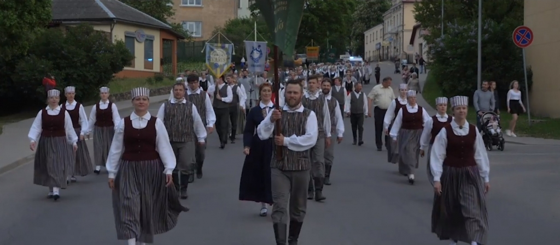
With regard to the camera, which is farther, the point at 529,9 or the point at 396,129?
the point at 529,9

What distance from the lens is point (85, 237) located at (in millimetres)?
8328

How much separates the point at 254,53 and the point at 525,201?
12.2 metres

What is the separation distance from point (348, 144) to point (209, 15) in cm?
4625

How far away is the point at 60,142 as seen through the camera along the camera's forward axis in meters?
11.1

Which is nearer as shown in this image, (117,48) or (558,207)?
(558,207)

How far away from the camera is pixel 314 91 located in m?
10.7

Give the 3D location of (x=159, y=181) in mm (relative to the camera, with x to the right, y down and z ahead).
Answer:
(-1207, 599, 7180)

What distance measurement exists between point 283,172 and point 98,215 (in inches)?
146

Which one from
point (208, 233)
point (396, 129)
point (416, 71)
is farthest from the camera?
point (416, 71)

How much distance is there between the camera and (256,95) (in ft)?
81.5

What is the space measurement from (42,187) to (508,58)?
21.7m

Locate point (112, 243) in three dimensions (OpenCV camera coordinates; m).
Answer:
(-1.89, 1.36, 8.05)

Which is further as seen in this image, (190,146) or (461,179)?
(190,146)

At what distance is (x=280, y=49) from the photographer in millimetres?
6195

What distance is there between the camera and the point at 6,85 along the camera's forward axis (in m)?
29.1

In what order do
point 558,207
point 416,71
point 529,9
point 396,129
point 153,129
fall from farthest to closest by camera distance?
point 416,71 → point 529,9 → point 396,129 → point 558,207 → point 153,129

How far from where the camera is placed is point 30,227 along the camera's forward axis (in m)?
8.94

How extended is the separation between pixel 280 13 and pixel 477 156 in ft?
9.24

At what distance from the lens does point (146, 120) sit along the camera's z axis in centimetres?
712

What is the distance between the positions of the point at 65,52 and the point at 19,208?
1933 centimetres

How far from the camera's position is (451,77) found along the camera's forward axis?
3011 centimetres

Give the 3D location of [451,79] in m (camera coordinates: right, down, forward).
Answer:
(7.26, -1.81, 30.23)
